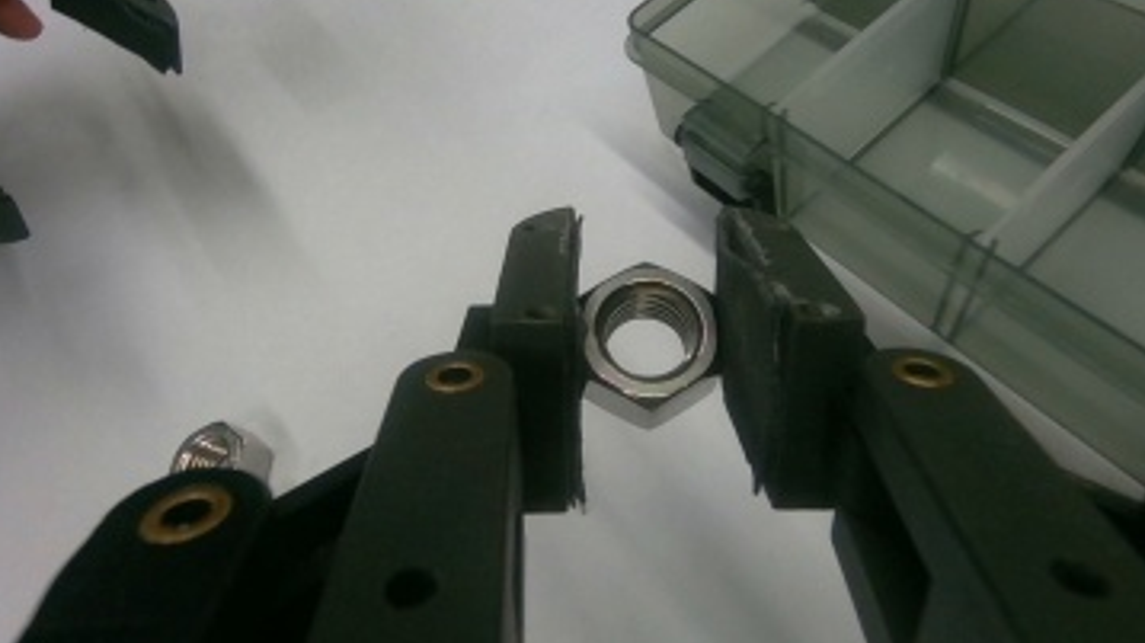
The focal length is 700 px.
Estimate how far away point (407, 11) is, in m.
0.267
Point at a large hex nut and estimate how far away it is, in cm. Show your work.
Pixel: (647, 292)
Endpoints: (650, 267), (650, 427)
Size in pixels = 427 - 267 = 160 px
Physical size ≈ 2.2 cm
Depth = focal length * physical size / size in pixels = 700 * 2.2 / 160 = 9.6 cm
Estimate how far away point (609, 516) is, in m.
0.156
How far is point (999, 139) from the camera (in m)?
0.176
